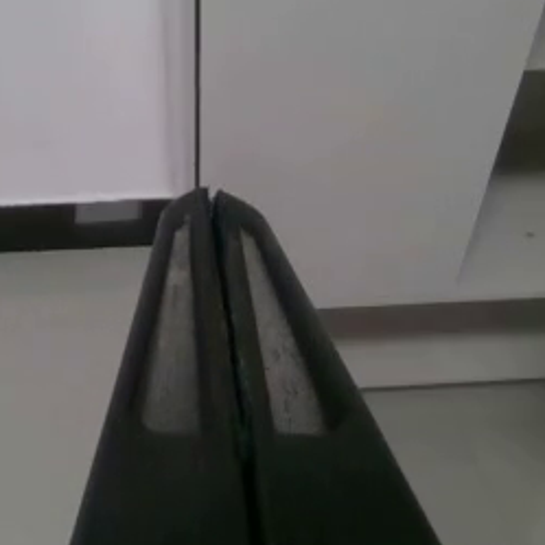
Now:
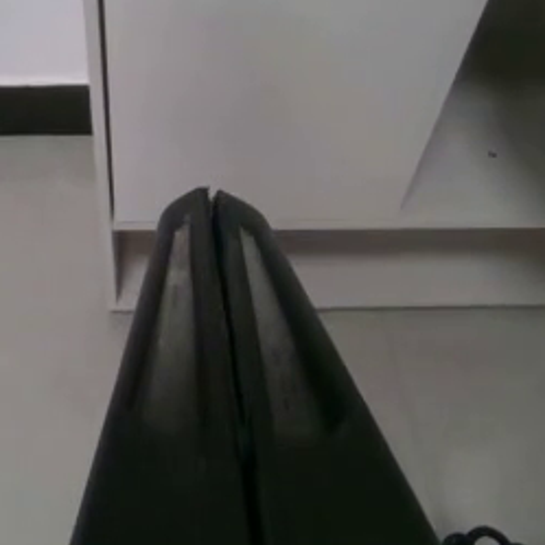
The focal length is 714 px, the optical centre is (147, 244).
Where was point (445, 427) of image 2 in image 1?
[524, 494]
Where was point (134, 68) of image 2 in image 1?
[225, 163]
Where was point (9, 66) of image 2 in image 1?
[85, 185]
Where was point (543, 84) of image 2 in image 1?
out of view
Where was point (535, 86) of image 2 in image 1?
out of view
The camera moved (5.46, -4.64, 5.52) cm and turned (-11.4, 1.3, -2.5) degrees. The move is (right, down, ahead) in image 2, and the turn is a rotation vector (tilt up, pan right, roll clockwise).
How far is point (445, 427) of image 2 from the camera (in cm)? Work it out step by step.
Same point in image 1: (524, 494)
Lens distortion: too large to triangulate
Depth ~ 57.2 cm
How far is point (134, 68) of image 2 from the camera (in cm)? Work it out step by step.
Same point in image 1: (225, 163)
Lens distortion: small
With the camera's turn undone = (225, 163) rotated by (11.4, -1.3, 2.5) degrees = (218, 18)
Disparity in x = 218 - 134 = 84 px
Pixels from centre = 218 - 147 = 71 px
Depth = (focal length * move right - pixels from centre * move ahead) / disparity = (714 * 5.46 - 71 * 5.52) / 84 = (3898.44 - 391.92) / 84 = 3506.52 / 84 = 41.7 cm
